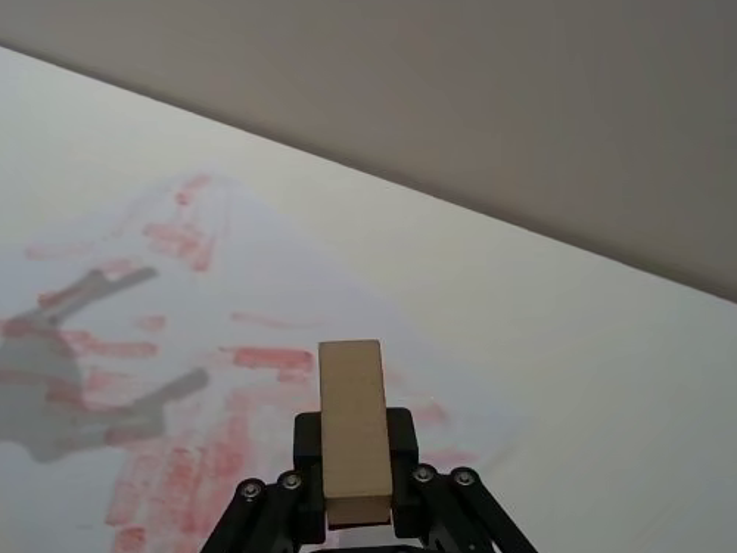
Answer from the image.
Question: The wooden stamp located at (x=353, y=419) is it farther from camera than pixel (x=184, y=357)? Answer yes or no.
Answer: No.

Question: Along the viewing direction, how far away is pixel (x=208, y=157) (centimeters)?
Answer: 40 cm.

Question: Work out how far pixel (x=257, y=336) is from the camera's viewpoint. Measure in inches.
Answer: 12 in.

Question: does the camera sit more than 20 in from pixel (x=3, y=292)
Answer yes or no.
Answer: No.

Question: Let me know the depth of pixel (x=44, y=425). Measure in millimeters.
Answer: 273 mm.

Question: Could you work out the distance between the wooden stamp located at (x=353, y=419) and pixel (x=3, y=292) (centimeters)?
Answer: 27 cm.

